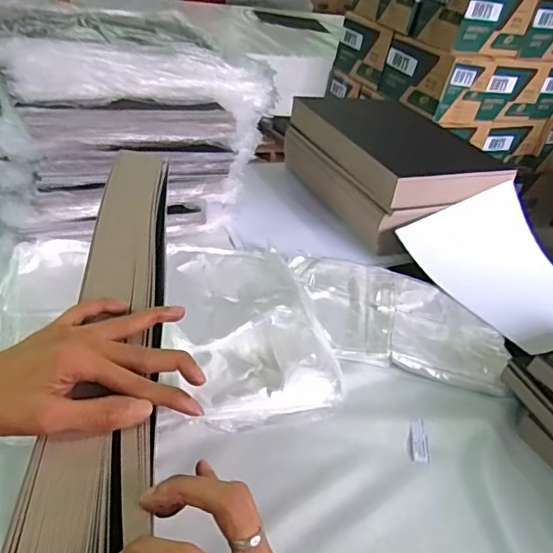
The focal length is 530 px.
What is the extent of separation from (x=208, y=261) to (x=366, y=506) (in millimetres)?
617

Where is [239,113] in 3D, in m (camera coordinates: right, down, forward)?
(-0.076, -0.337, 1.104)

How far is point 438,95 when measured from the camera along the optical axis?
8.861 ft

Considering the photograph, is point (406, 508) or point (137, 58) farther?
point (137, 58)

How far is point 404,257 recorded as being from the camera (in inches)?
51.08

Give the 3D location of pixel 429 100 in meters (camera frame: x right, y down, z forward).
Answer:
(0.781, -0.900, 2.748)

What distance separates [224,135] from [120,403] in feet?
2.854

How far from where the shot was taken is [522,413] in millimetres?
936

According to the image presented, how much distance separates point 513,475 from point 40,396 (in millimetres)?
774

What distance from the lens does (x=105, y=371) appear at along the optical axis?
0.320m

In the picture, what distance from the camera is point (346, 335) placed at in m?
1.024

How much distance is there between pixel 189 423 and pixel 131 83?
0.639m

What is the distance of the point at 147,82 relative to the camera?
101.8 cm

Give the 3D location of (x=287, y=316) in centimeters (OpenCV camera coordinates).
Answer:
(2.0, 7.6, 100.5)

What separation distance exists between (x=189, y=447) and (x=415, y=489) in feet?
1.091

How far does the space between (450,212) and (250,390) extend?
0.936 metres

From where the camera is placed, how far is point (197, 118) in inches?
41.16

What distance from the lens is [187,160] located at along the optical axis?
1083mm

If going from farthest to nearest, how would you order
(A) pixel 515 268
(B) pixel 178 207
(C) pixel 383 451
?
(A) pixel 515 268 > (B) pixel 178 207 > (C) pixel 383 451

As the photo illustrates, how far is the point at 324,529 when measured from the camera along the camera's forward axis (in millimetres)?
704

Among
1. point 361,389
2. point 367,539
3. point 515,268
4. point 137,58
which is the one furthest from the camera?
point 515,268

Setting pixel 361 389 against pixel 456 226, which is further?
pixel 456 226

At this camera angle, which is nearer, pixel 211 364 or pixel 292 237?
pixel 211 364
